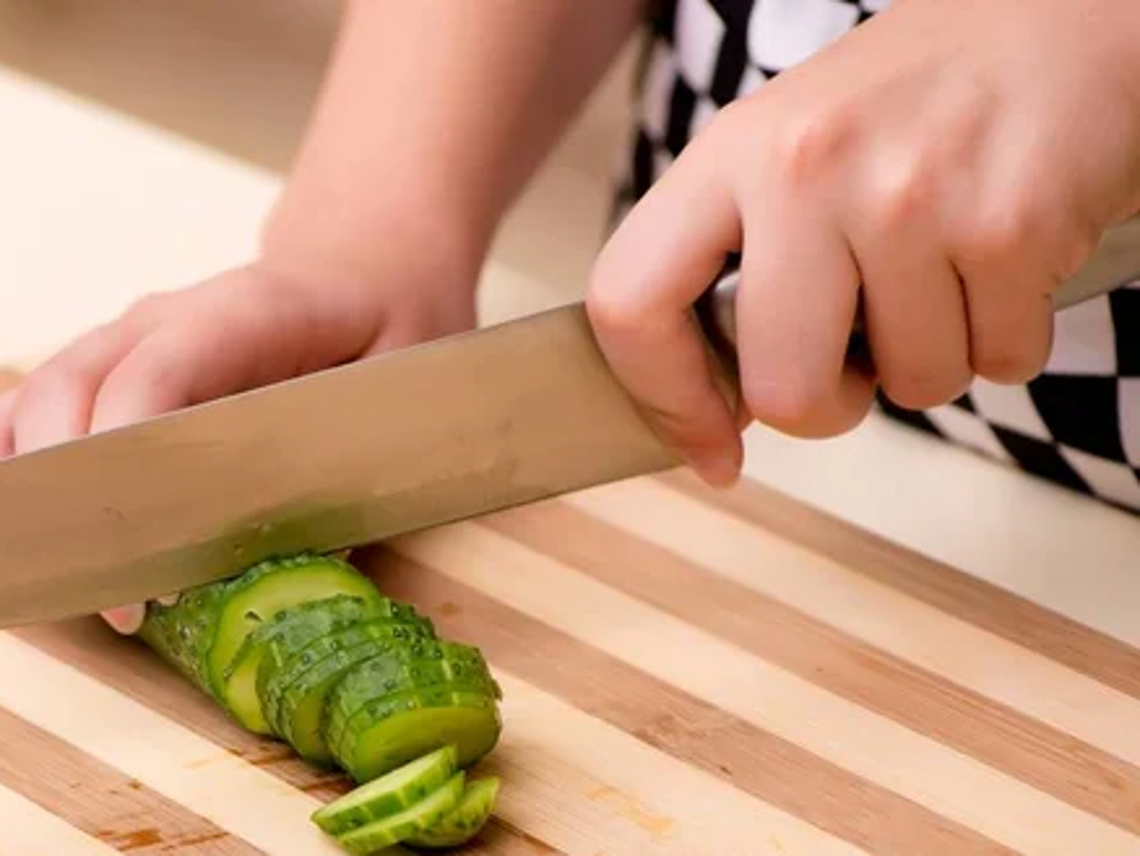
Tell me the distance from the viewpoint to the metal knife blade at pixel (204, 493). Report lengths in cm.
74.2
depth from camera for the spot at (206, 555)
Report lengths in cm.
74.7
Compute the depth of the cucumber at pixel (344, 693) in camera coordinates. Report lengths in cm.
71.1
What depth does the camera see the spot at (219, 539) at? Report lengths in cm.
74.7
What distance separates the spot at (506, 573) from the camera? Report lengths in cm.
80.1
